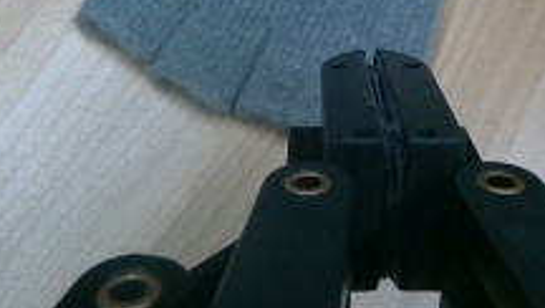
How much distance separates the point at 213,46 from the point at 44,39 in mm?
45

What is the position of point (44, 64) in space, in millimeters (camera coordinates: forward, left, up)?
(149, 59, 24)

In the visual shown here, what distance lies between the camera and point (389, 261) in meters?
0.09

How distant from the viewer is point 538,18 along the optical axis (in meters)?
0.17

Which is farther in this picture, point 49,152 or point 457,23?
point 457,23

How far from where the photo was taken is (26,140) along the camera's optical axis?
0.464 ft

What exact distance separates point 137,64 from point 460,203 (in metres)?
0.10

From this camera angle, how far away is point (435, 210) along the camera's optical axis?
0.08m

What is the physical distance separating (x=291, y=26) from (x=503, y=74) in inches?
2.60

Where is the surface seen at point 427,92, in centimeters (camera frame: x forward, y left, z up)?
(9.4, -2.8, 1.1)

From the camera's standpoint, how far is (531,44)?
0.16m

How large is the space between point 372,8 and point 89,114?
0.270 ft

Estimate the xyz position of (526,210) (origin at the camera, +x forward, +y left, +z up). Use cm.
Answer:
(6.8, -3.3, -0.7)

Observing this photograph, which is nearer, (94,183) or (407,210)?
(407,210)

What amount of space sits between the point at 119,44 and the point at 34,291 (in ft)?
0.21

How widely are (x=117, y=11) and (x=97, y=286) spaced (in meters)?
0.10

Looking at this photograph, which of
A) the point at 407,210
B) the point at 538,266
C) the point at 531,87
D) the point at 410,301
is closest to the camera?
the point at 538,266

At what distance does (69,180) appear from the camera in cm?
13.9

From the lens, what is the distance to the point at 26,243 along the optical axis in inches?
5.25

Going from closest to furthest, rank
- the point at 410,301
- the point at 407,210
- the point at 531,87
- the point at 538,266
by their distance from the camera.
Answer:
the point at 538,266, the point at 407,210, the point at 410,301, the point at 531,87

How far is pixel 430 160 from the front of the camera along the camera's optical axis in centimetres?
8.1

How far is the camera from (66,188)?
138mm

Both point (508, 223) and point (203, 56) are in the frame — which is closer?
point (508, 223)
